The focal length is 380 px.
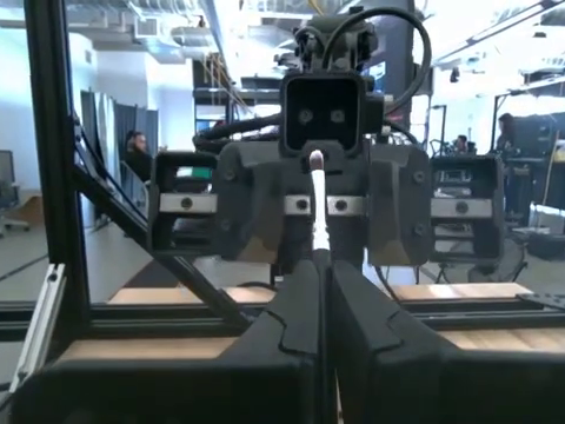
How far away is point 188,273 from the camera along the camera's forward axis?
51.6 centimetres

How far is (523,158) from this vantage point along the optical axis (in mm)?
4128

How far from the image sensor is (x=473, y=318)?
559 millimetres

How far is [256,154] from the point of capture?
0.652ft

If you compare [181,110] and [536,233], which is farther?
[181,110]

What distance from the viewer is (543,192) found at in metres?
4.00

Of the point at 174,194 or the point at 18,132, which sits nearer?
the point at 174,194

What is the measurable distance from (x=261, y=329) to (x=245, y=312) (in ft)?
1.64

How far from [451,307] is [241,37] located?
14.540 feet

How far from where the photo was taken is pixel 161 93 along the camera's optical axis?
452.1cm

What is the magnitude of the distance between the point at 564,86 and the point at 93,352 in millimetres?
5381

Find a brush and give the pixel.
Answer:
[318,224]

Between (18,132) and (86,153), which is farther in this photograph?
(18,132)

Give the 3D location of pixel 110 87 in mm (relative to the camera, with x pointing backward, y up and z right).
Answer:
(-4429, 1443, -2004)

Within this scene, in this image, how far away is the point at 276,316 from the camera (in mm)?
72

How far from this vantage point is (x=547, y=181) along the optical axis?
3966 mm

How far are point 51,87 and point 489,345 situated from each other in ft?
2.13

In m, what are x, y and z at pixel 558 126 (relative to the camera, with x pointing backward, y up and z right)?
(-3.898, 0.880, 2.848)
